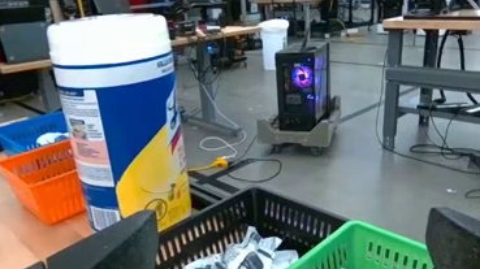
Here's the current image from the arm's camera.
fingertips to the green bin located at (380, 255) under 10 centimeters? no
